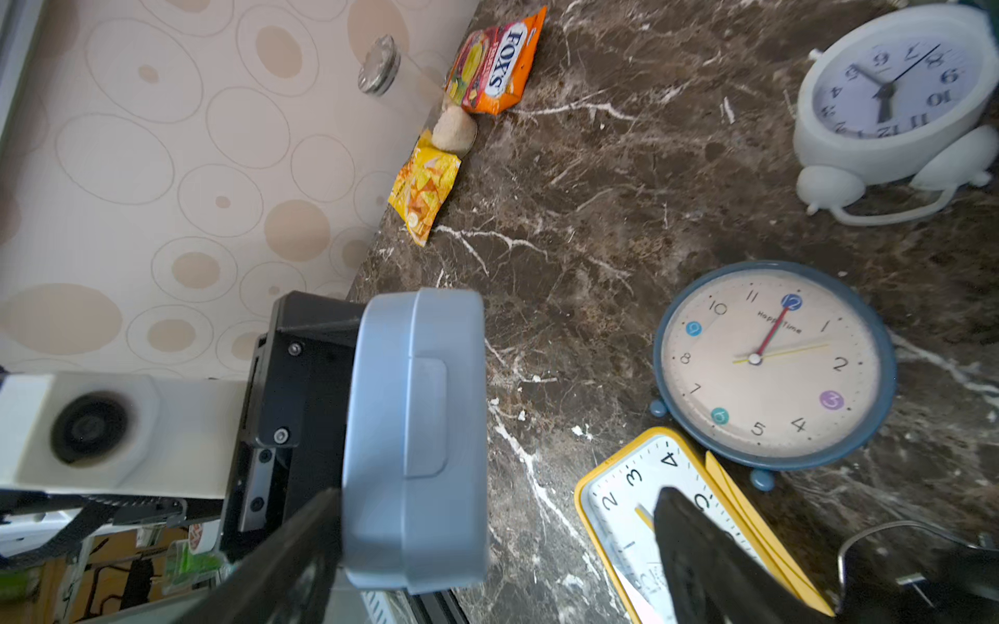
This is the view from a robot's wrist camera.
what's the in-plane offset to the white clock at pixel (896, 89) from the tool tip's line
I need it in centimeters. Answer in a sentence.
You'd go 24.4 centimetres right and 10.5 centimetres up.
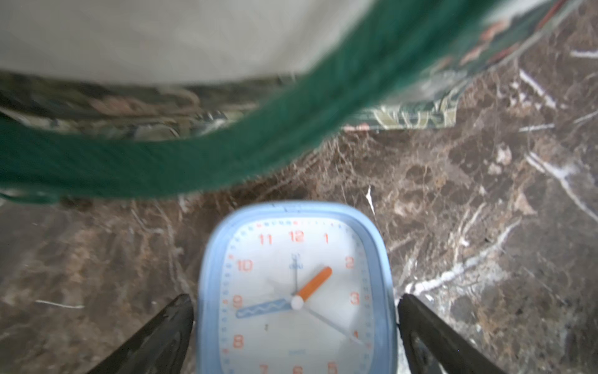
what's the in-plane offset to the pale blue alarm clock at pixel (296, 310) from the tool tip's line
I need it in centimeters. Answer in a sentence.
You'd go 0.0 centimetres left and 0.2 centimetres down.
